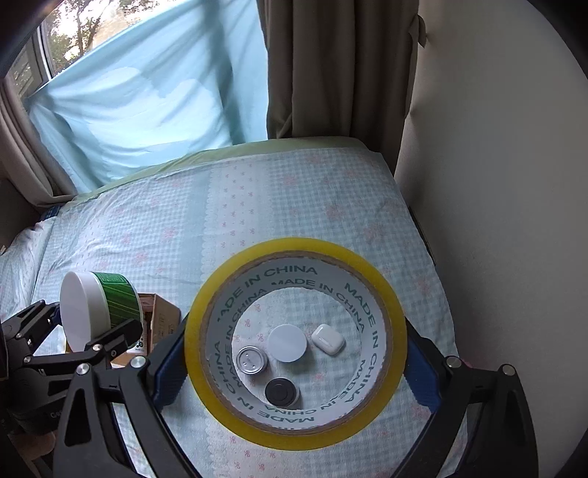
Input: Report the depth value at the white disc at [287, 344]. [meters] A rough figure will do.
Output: Somewhere near 0.37 m.
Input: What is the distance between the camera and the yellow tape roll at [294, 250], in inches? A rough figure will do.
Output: It's about 4 in away.
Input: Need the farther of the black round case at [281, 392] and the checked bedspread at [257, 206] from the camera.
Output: The checked bedspread is the farther one.
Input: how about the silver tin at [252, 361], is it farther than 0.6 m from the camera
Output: No.
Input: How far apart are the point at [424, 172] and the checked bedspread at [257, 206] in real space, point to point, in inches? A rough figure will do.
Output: 22 in
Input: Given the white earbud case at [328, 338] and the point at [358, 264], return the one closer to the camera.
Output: Pretty sure it's the point at [358, 264].
